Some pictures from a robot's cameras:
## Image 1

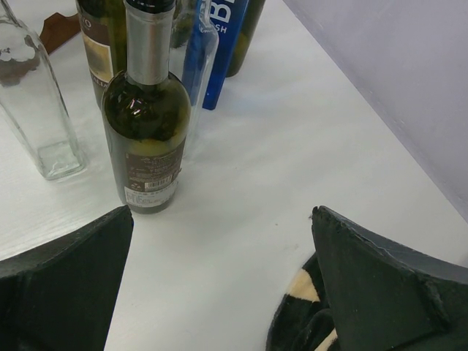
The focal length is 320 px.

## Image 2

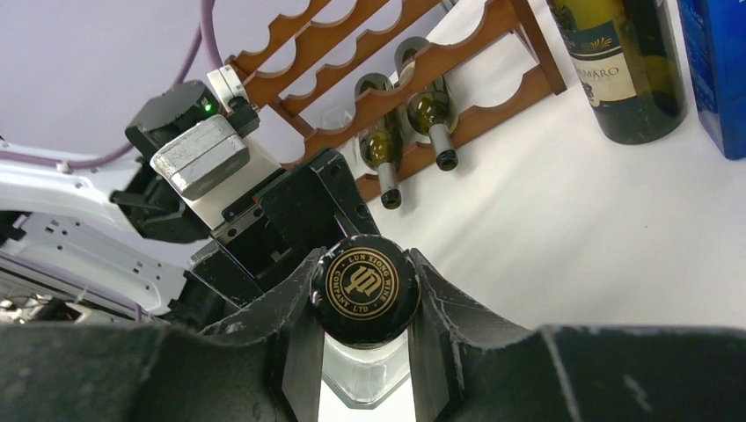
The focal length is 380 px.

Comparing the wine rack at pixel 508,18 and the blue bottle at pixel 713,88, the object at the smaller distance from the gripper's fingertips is the blue bottle.
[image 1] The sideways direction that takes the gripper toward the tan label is left.
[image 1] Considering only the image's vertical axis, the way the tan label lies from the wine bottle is up.
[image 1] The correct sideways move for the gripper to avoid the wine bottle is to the right.
